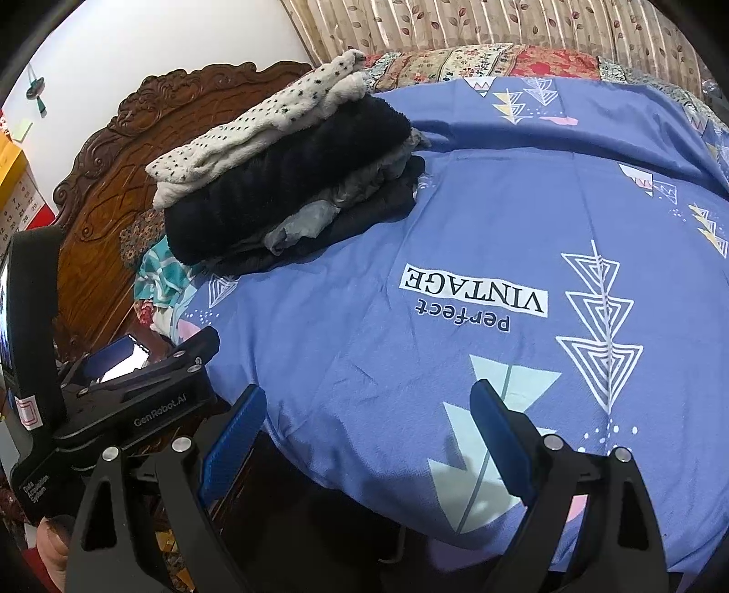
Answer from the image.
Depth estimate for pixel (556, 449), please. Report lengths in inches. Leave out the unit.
2.5
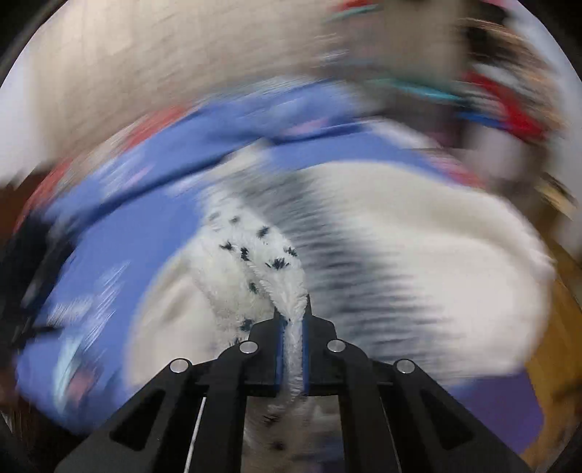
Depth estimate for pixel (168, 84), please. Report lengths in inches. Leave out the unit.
36.1
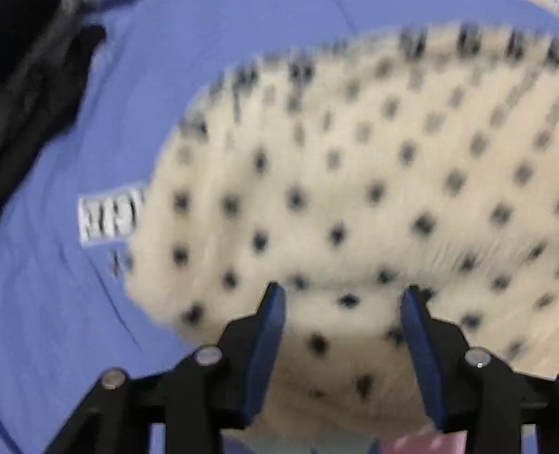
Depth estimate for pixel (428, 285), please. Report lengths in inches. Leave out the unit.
4.8
